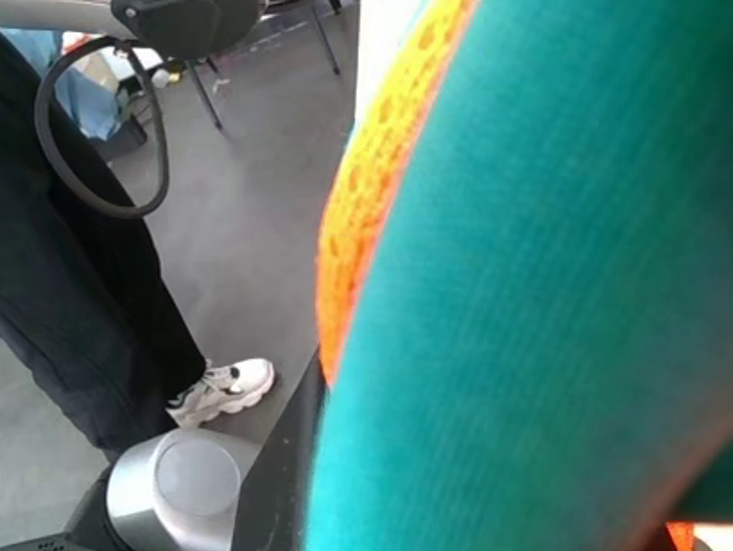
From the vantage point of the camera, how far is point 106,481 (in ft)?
1.339

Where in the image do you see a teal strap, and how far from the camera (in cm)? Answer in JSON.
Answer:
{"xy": [638, 280], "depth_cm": 4.5}

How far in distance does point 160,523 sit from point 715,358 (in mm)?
391

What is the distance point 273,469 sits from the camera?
66mm

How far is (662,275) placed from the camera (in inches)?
1.76

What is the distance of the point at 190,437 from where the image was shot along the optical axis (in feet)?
1.366

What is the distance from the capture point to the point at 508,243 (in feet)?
0.147

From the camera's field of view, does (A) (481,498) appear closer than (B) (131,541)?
Yes

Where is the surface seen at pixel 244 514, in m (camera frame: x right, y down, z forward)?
(-0.011, 0.022, 0.067)

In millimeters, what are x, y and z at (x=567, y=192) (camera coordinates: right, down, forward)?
(12, -5, 43)

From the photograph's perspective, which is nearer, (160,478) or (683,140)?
(683,140)

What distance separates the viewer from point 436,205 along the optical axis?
4.6 centimetres

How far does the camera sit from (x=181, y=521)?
0.395m

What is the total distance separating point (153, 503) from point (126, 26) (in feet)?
0.824

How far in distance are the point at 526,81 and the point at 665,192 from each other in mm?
11

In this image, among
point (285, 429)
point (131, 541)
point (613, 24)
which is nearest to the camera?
point (613, 24)

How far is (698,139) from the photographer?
0.041 metres
